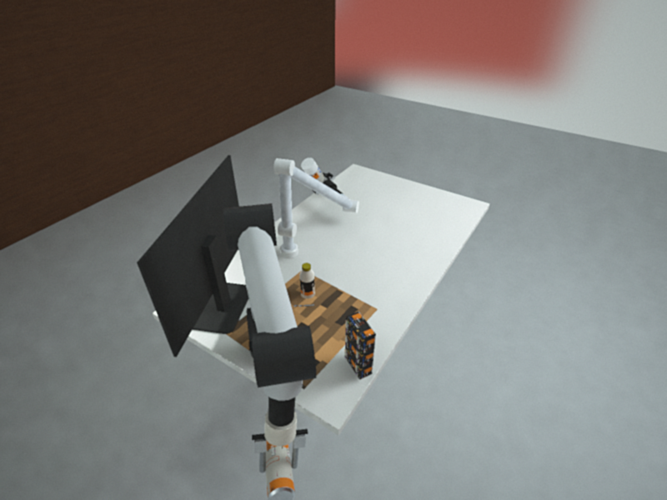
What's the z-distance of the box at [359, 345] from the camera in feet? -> Estimated at 3.5ft.
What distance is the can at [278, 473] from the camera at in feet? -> Looks like 2.7ft.
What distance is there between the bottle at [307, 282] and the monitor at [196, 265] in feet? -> Looks like 1.2ft.
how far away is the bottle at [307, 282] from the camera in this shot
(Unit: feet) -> The bottle at [307, 282] sits about 4.4ft away.
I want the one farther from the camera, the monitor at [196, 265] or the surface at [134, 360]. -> I'd go with the surface at [134, 360].
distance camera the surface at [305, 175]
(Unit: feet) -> 4.7ft, roughly.
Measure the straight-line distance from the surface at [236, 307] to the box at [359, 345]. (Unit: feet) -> I'd say 1.6ft.
